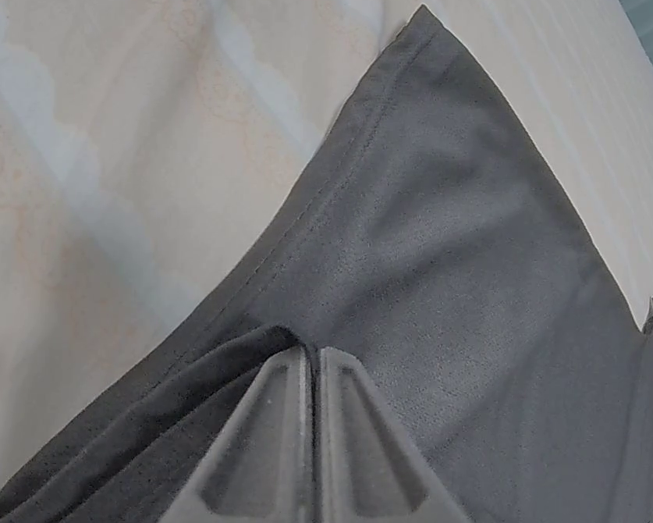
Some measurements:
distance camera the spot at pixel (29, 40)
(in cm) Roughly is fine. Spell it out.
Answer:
nine centimetres
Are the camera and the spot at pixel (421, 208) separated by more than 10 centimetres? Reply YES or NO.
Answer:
YES
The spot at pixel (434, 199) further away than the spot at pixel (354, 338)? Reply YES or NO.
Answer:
YES
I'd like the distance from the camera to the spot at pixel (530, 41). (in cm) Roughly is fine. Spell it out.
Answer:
thirty centimetres
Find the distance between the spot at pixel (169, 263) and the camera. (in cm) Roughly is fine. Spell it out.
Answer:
twelve centimetres
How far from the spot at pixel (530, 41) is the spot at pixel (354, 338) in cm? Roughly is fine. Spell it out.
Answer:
thirty-one centimetres
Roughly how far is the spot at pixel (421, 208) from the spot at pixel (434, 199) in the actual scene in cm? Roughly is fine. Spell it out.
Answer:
one centimetre
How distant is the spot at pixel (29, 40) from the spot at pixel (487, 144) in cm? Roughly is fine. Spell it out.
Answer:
twenty-two centimetres
